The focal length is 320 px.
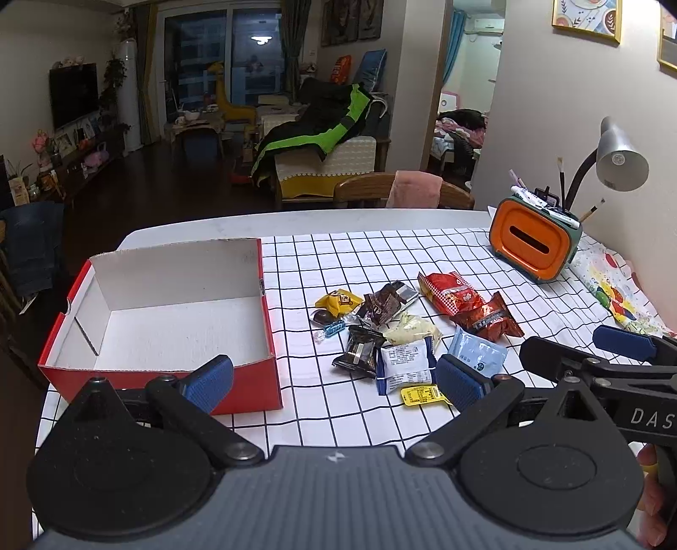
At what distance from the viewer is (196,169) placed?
289.0 centimetres

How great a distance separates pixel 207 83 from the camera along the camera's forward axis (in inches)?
149.53

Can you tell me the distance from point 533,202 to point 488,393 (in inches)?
25.85

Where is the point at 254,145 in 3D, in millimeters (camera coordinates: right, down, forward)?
(-774, -1293, 2760)

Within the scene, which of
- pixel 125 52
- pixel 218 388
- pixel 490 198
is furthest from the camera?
pixel 125 52

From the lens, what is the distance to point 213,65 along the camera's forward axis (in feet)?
11.86

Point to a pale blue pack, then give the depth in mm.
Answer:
[478, 351], 405 mm

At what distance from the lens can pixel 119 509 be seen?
34 millimetres

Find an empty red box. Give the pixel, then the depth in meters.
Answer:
(169, 321), 0.434 meters

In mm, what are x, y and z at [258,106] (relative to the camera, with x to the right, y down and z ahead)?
(-1135, -2579, 4070)

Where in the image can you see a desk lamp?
[617,160]

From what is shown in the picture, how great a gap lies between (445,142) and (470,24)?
2.71m

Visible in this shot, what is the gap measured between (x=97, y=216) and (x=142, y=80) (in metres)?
2.68

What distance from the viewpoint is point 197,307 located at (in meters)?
0.46

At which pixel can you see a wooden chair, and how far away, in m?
(367, 187), 0.904 m

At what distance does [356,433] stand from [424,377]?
0.363ft

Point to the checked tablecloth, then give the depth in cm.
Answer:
[338, 262], 58.9 cm

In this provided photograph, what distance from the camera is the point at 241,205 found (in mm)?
2294

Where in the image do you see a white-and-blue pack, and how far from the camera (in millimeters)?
[406,364], 382 millimeters

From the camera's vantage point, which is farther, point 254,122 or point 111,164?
point 254,122

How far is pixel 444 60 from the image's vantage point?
1.78 meters

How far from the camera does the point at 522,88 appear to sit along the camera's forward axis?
0.89 m

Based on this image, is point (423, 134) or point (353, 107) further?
point (423, 134)
